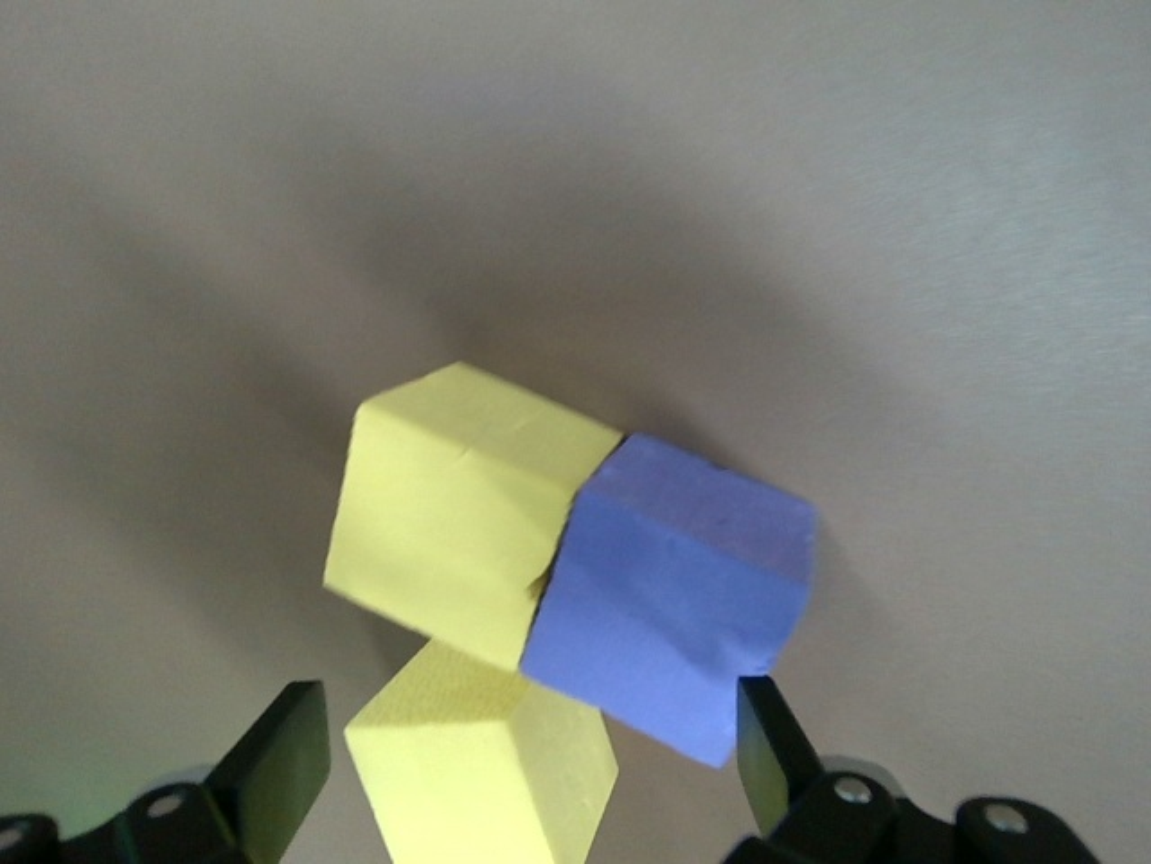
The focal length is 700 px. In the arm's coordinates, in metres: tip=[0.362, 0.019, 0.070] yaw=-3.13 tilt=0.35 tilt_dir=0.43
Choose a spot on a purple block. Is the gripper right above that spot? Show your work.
Purple block: pixel (680, 580)
Going straight down, the gripper lands at: (560, 647)
Error right in the image ≈ 0.031 m
Error up in the image ≈ 0.024 m
Image right, in the arm's axes = (cos(yaw), sin(yaw)) = (cos(-3.13), sin(-3.13)) = (-1.000, -0.012)
Image up, in the arm's axes = (-sin(yaw), cos(yaw)) = (0.012, -1.000)
Move = error right × image right + error up × image up = 0.031 × (-1.000, -0.012) + 0.024 × (0.012, -1.000) = (-0.031, -0.024) m
New position = tip + move = (0.362, 0.019) + (-0.031, -0.024) = (0.331, -0.005) m
Length of the move = √((-0.031)² + (-0.024)²) = 0.039 m
Lined up (within 0.02 m)? 0.039 ≥ 0.02, so no
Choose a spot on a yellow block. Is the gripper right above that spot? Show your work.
Yellow block: pixel (486, 765)
Going straight down, the gripper lands at: (560, 647)
Error right in the image ≈ -0.022 m
Error up in the image ≈ -0.042 m
Image right, in the arm's axes = (cos(yaw), sin(yaw)) = (cos(-3.13), sin(-3.13)) = (-1.000, -0.012)
Image up, in the arm's axes = (-sin(yaw), cos(yaw)) = (0.012, -1.000)
Move = error right × image right + error up × image up = -0.022 × (-1.000, -0.012) + (-0.042) × (0.012, -1.000) = (0.021, 0.042) m
New position = tip + move = (0.362, 0.019) + (0.021, 0.042) = (0.383, 0.061) m
Length of the move = √(0.021² + 0.042²) = 0.047 m
Lined up (within 0.02 m)? 0.047 ≥ 0.02, so no
